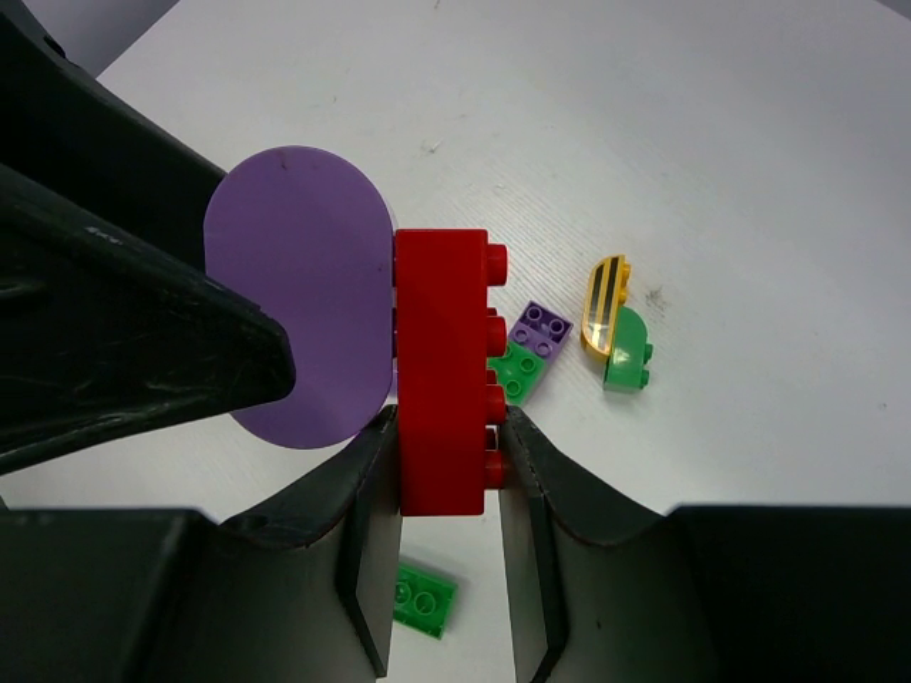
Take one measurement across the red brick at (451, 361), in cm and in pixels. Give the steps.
Physical size ~ 6.2 cm
Opposite edges: (451, 229), (451, 515)
Size in pixels = 515 - 229 = 286 px
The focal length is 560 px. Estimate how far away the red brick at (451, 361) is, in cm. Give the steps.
Distance = focal length * physical size / size in pixels = 560 * 6.2 / 286 = 12.1 cm
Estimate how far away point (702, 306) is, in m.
0.35
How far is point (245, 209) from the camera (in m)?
0.11
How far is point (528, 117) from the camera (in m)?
0.40
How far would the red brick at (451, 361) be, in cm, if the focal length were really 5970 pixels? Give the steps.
Distance = focal length * physical size / size in pixels = 5970 * 6.2 / 286 = 129.4 cm
